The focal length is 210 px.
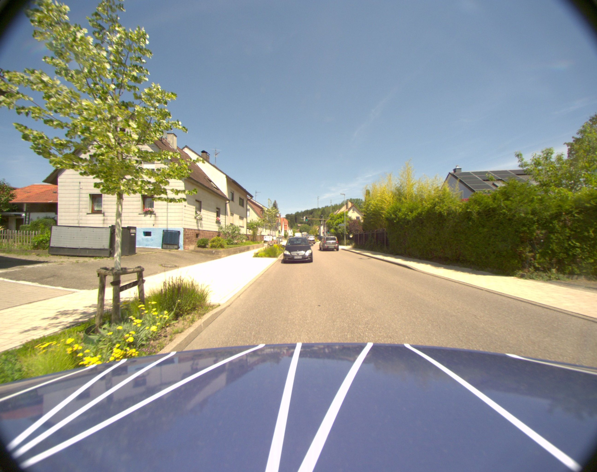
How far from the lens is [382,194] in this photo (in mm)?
17363

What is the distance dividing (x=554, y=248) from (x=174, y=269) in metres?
13.7

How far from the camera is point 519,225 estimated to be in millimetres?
6441

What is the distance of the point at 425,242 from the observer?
36.2ft

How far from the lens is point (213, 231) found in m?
19.6

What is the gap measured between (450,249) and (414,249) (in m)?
2.88

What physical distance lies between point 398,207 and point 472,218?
640 cm

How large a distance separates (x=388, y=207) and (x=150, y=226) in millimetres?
17338

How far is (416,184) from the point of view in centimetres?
1560

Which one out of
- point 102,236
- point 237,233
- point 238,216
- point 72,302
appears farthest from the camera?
point 238,216

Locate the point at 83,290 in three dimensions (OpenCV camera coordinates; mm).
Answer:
(-6211, 1478, 6010)

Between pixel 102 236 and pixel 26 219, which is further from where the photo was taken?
pixel 26 219

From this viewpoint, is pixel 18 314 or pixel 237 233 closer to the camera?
pixel 18 314

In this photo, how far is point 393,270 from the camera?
32.9 ft

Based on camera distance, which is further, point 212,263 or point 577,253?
point 212,263

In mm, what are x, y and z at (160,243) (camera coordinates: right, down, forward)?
(-9731, 370, 14663)

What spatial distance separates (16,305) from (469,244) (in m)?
13.5

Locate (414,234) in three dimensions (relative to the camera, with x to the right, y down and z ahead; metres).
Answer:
(6.57, -0.24, 12.00)

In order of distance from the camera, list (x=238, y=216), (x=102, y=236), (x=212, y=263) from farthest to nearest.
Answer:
(x=238, y=216), (x=212, y=263), (x=102, y=236)

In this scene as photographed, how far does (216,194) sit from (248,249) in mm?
6204

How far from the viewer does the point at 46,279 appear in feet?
20.3

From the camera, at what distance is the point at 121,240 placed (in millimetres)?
9835

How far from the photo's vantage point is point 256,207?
139ft
